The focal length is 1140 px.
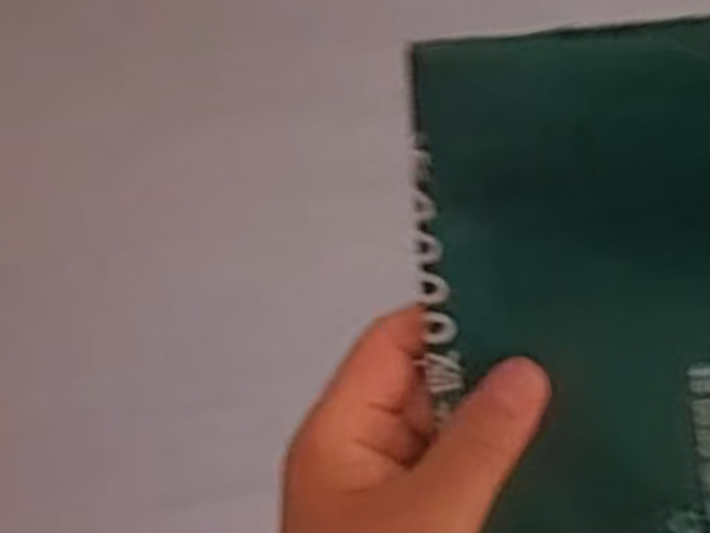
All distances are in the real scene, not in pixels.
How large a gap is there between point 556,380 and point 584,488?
0.031 m

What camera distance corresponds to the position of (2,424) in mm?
2183

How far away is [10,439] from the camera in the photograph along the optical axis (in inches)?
85.85

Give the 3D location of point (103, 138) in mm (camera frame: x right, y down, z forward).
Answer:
(-484, -249, 2261)

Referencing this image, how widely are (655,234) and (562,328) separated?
38 millimetres

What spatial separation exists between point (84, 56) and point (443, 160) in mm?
2021

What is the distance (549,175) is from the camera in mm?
304

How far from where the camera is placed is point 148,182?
7.556 ft

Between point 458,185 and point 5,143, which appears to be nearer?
point 458,185

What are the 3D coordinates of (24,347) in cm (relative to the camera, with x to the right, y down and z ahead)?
(-61.0, 14.9, 219.6)

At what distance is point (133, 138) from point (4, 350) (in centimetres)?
46.7

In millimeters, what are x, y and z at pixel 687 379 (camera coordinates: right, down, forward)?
(92, 31, 308)

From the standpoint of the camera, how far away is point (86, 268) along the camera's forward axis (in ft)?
7.392

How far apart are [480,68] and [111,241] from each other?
204.1cm

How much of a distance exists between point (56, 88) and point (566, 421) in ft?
6.601

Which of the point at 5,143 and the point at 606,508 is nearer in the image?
the point at 606,508

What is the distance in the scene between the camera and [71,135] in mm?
2233

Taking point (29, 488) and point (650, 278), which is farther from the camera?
point (29, 488)

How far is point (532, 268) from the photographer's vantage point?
31.4 cm

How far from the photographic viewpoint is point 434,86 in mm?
303

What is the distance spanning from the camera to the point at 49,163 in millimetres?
2211
